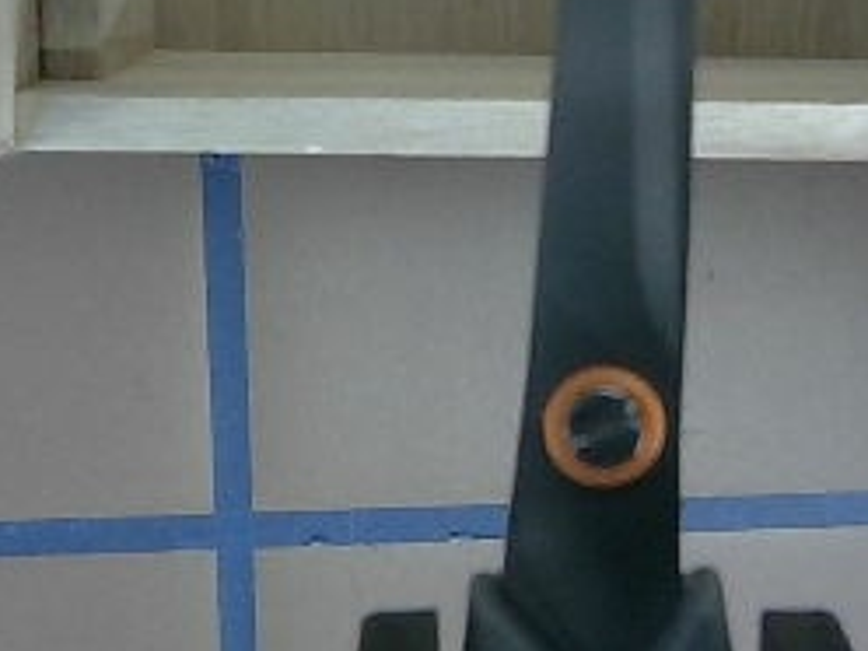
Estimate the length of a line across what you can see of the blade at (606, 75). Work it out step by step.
Physical size ≈ 1.2 cm
Endpoints: (555, 74), (691, 78)
Apparent size = √((691 - 555)² + (78 - 74)²) = 136 px
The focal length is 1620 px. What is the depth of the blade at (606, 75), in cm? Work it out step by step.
Depth = focal length · physical size / apparent size = 1620 · 1.2 / 136 = 14.3 cm
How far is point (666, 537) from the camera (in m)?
0.14
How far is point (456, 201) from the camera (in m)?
0.42
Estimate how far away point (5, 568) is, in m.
0.42
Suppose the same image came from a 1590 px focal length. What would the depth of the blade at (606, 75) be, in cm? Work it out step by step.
Depth = focal length · physical size / apparent size = 1590 · 1.2 / 136 = 14.0 cm
